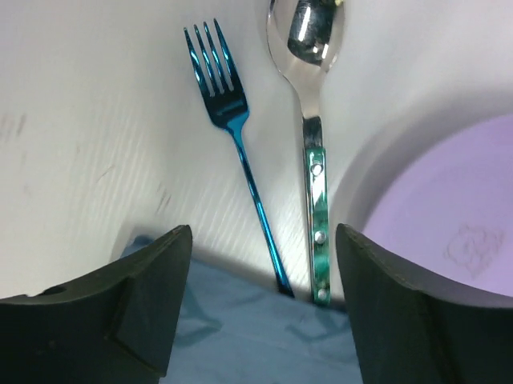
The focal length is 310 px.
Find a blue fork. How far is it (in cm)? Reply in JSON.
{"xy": [237, 136], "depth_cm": 18.3}
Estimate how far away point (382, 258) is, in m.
0.099
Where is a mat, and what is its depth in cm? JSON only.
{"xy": [240, 336], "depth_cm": 22.8}
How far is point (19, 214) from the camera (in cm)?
18.9
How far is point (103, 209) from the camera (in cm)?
19.2
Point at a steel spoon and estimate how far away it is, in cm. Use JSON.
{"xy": [314, 160], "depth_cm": 18.7}
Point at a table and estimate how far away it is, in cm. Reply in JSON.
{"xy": [80, 120], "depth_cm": 17.6}
